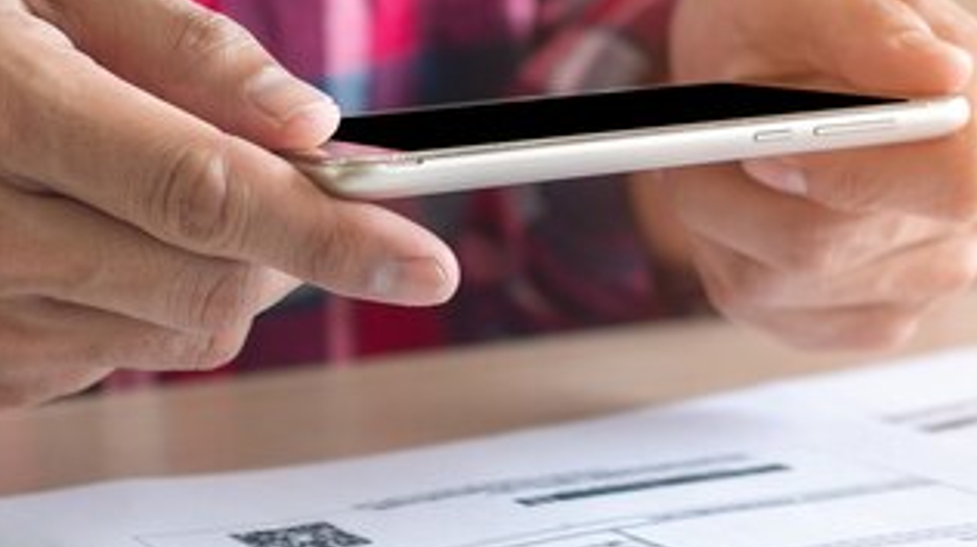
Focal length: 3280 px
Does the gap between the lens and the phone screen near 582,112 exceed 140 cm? nope
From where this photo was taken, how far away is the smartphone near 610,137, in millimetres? 679 mm
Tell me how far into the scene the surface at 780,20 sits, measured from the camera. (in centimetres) 85.7 cm
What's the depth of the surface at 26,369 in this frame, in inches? 28.9 in
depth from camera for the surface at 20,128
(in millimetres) 669 mm
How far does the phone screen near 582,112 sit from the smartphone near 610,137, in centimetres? 2.0 cm
